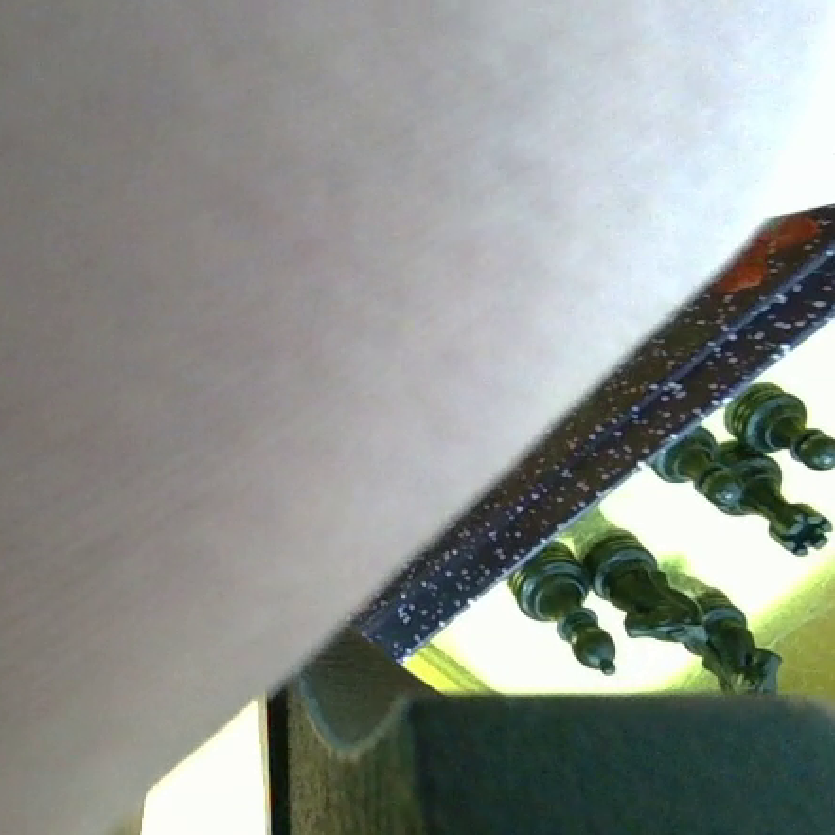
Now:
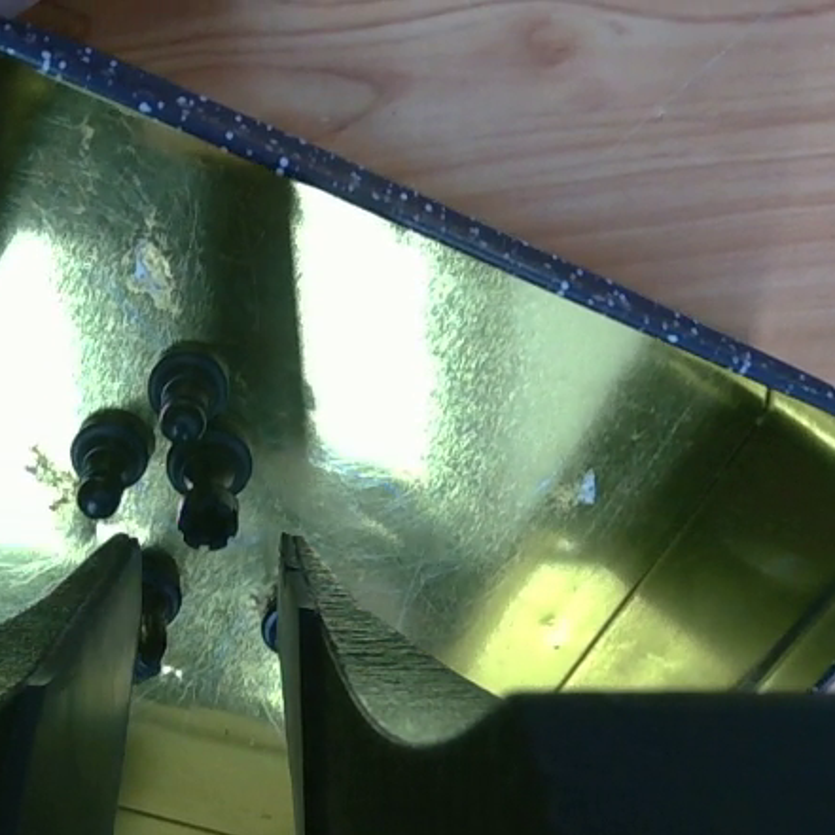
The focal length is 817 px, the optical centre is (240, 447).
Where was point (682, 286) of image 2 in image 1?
out of view
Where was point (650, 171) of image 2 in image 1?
out of view
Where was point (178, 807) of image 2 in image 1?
hidden
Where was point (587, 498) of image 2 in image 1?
out of view
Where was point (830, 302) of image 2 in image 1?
out of view
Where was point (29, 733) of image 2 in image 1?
on the gripper
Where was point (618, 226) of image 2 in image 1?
out of view
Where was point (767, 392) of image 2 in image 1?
out of view
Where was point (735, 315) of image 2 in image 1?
out of view
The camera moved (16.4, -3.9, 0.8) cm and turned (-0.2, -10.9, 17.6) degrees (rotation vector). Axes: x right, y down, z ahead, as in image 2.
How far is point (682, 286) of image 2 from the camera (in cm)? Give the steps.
Same point in image 1: out of view, so can't triangulate
Depth by eye ~ 16.1 cm
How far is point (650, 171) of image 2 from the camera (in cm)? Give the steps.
Same point in image 1: out of view, so can't triangulate
Depth by eye ~ 15.1 cm
